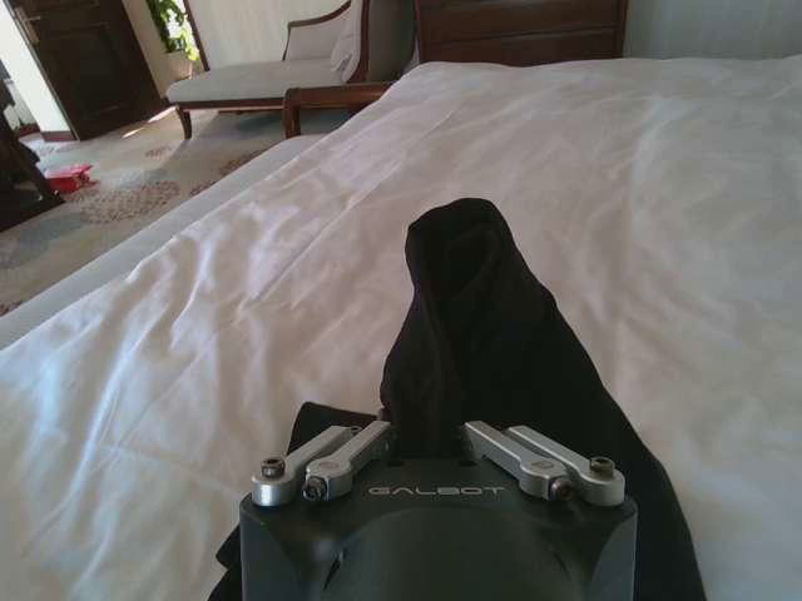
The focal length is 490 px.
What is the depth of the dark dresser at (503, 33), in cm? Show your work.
Real size: about 111.4 cm
Edge pixels: (419, 33), (623, 33)
Apparent size = 623 - 419 = 204 px
Distance from the camera = focal length * real size / apparent size = 490 * 111.4 / 204 = 267.6 cm
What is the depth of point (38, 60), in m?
3.731
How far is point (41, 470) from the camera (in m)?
0.422
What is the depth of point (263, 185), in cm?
91.0
